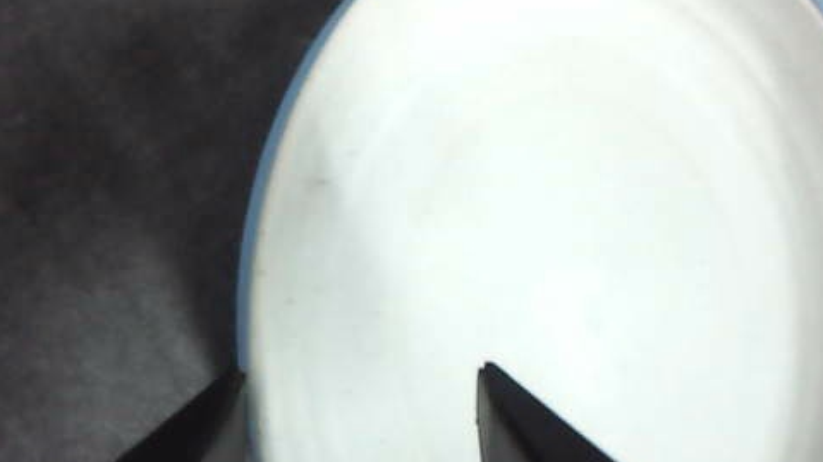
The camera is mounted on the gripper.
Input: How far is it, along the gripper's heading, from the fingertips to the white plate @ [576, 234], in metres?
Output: Approx. 0.083 metres.
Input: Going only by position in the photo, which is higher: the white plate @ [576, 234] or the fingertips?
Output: In the photo, the white plate @ [576, 234] appears higher than the fingertips.
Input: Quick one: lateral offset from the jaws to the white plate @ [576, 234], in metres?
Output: Estimate: 0.054 metres right.
